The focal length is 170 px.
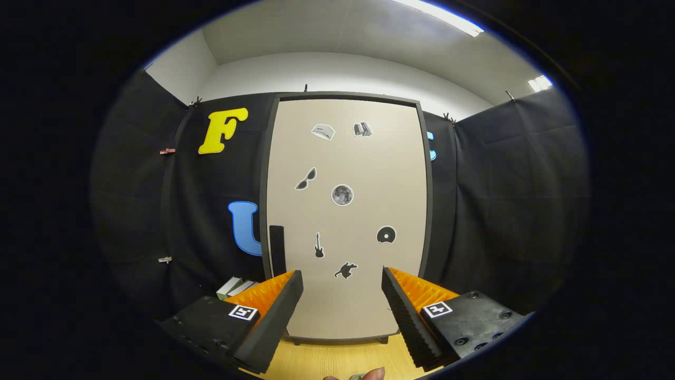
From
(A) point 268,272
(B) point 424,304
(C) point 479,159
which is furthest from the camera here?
(C) point 479,159

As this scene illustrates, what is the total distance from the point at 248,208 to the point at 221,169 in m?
0.275

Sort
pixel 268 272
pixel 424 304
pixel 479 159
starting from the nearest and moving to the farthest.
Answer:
pixel 424 304 → pixel 268 272 → pixel 479 159

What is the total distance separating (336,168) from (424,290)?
11.74 inches

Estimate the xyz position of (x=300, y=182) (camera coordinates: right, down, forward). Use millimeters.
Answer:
(-82, -34, 341)

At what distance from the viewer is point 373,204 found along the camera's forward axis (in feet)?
1.151

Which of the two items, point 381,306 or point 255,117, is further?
point 255,117

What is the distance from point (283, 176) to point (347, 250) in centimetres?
21.9

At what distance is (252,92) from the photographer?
2.821ft

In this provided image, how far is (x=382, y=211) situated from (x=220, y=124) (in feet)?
3.173

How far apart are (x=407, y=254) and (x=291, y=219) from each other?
0.870ft

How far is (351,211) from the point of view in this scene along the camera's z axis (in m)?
0.347

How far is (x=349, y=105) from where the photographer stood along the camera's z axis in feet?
1.168

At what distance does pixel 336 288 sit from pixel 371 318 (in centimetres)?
15.3

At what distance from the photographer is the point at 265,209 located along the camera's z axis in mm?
331

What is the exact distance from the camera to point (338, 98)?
1.166 feet

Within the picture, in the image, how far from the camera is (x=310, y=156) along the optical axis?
345mm

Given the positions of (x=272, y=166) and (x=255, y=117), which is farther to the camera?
(x=255, y=117)

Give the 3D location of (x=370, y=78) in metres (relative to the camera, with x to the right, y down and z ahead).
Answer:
(0.222, -1.037, 1.017)

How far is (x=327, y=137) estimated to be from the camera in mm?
350

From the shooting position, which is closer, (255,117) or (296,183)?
(296,183)

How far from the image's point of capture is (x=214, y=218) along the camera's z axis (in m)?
0.678

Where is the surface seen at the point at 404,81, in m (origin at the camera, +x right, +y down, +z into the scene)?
(0.534, -1.122, 1.070)
